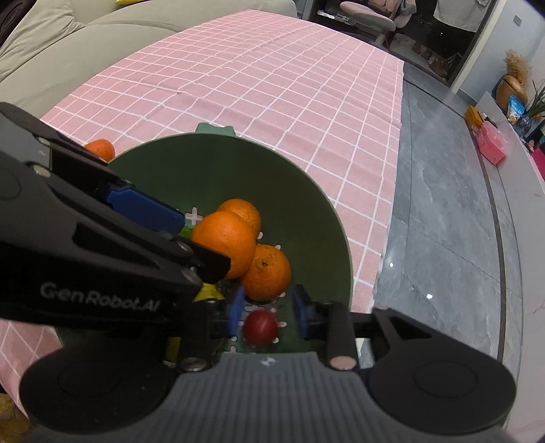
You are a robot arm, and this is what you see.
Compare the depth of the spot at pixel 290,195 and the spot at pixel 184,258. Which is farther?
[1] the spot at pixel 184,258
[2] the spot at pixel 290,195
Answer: 2
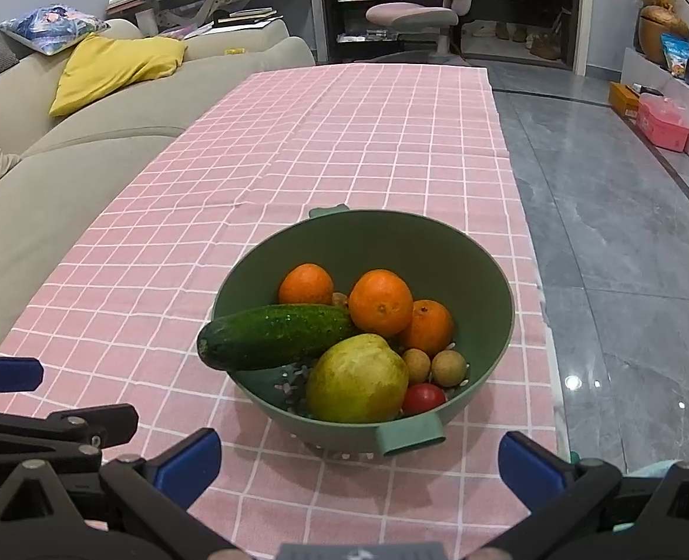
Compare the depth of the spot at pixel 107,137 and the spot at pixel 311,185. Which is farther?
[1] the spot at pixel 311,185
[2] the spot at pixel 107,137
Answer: 2
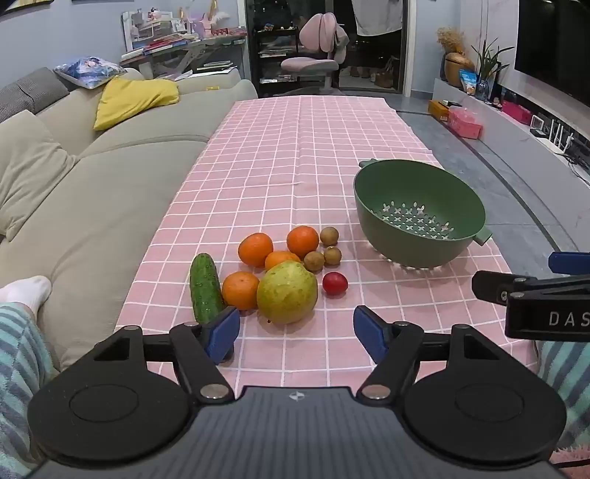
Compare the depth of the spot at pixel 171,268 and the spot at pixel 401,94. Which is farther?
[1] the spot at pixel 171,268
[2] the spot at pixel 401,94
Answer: 2
